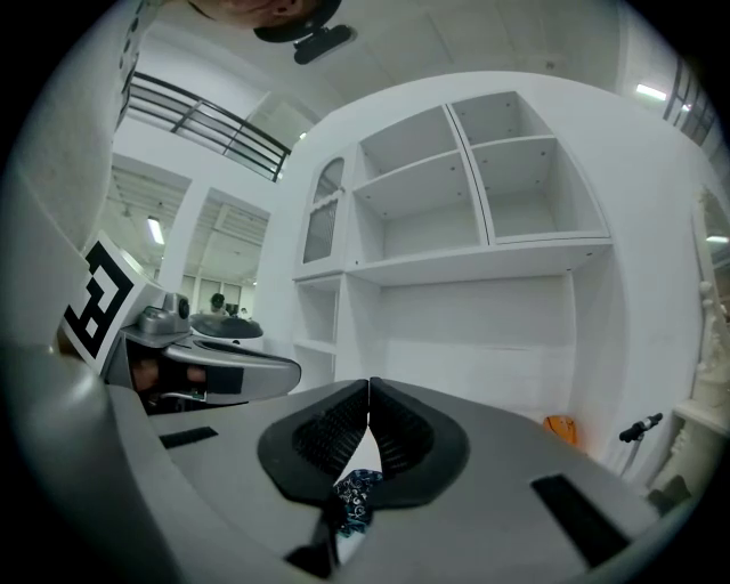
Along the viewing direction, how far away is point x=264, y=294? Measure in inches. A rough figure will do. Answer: 61 inches
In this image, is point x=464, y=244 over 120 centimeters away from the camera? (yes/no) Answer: No
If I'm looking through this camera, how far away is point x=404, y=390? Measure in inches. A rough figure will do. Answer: 4 inches
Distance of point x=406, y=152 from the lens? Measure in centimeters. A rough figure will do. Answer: 69 centimeters
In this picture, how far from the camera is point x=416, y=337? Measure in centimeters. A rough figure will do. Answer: 65 centimeters
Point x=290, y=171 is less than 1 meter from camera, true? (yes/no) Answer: No
